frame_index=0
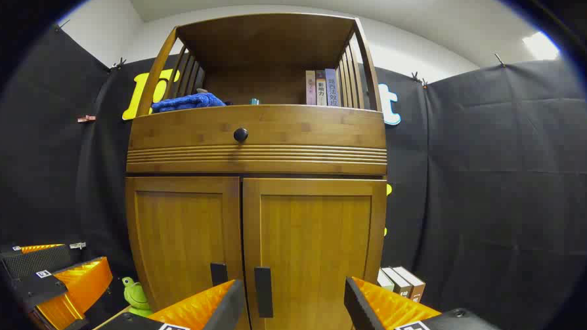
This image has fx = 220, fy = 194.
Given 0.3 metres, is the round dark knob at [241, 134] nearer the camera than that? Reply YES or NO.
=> NO
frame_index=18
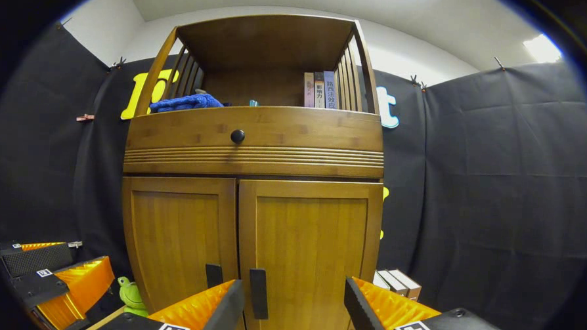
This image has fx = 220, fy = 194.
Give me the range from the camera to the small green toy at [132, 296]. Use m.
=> 0.366 metres
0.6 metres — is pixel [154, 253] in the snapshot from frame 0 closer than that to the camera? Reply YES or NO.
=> YES
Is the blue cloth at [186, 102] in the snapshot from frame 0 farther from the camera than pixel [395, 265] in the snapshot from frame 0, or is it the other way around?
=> Pixel [395, 265] in the snapshot from frame 0
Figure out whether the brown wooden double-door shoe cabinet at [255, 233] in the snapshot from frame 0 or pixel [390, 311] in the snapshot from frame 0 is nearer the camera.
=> Pixel [390, 311] in the snapshot from frame 0
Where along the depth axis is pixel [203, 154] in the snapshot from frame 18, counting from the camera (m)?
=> 0.367 metres
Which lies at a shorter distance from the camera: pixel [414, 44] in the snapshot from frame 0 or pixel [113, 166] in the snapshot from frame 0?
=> Pixel [113, 166] in the snapshot from frame 0
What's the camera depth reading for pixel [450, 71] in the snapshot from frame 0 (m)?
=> 1.269 metres
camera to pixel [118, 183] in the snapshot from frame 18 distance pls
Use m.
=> 0.693 metres
